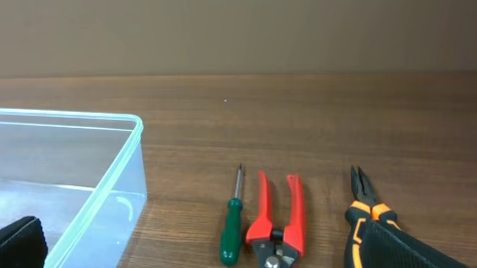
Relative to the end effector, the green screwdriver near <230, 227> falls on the right.
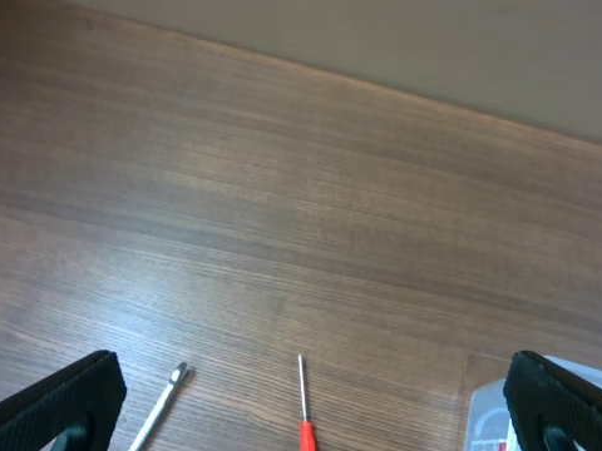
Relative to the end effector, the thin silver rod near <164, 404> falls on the left.
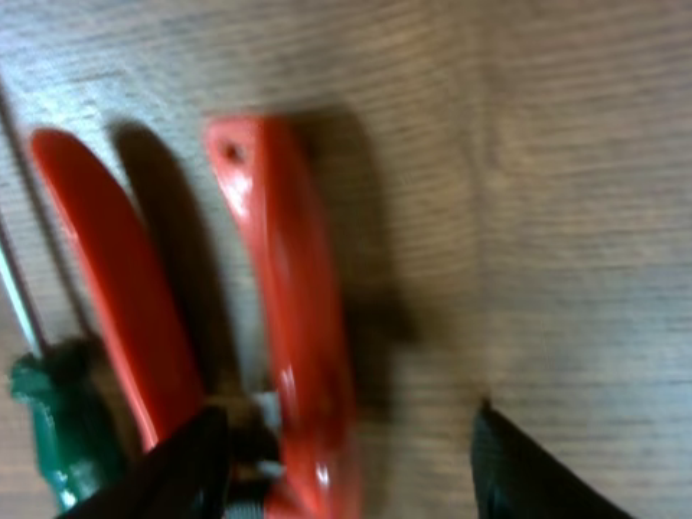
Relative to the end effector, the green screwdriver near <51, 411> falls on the left.
